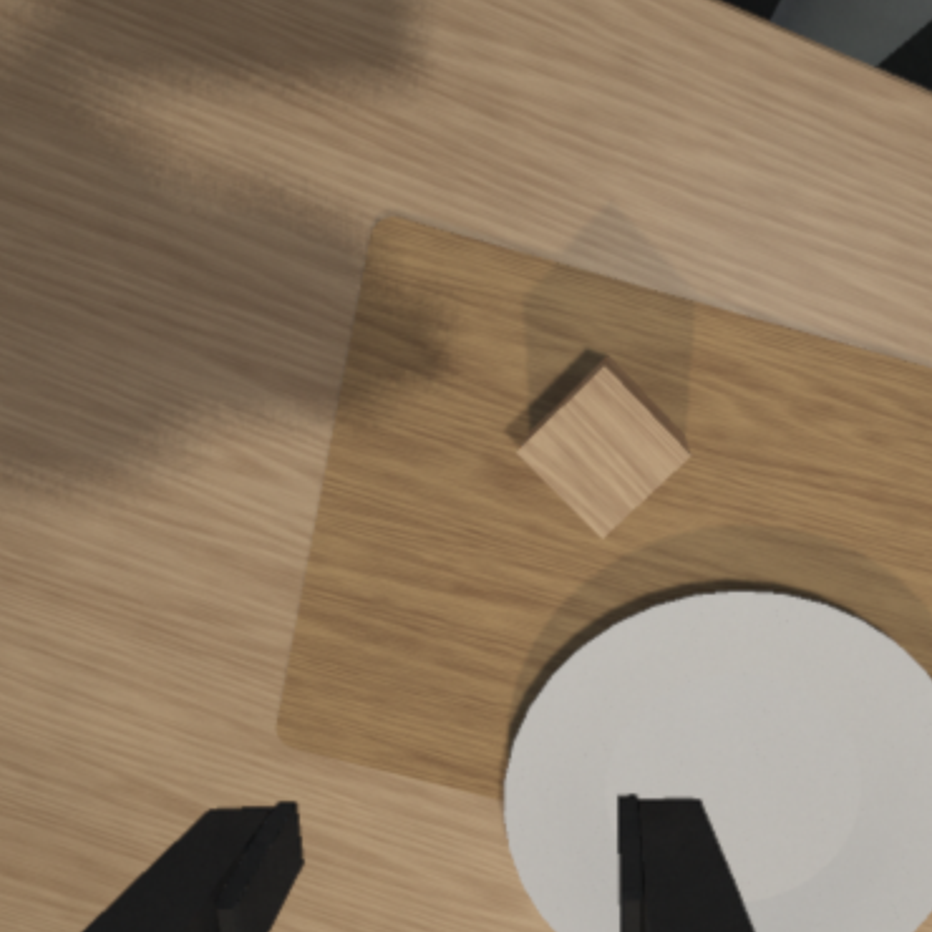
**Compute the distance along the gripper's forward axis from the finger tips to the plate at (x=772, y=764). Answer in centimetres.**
Roughly 32.6 centimetres.

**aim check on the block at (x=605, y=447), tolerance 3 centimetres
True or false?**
True.

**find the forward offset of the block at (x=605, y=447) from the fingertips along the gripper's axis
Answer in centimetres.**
28.3 centimetres from the fingertips.

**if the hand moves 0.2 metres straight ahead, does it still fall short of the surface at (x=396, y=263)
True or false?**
True.

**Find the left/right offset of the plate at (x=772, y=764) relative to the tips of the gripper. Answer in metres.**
Should be 0.093 metres right.

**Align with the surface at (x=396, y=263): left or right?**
Confirmed: left.

